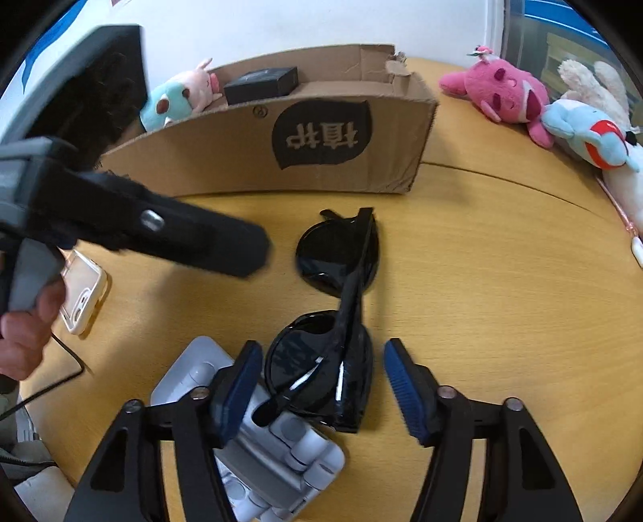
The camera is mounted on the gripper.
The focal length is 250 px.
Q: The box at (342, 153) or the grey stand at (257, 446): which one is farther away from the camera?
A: The box is further away.
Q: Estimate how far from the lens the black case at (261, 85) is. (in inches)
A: About 11.3 in from the camera.
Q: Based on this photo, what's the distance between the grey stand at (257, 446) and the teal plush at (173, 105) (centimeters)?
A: Roughly 43.8 cm in a straight line.
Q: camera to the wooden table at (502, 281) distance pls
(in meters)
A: Depth: 0.136 m.
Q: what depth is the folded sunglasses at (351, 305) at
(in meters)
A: That's 0.118 m.
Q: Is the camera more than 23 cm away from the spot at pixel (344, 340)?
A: no
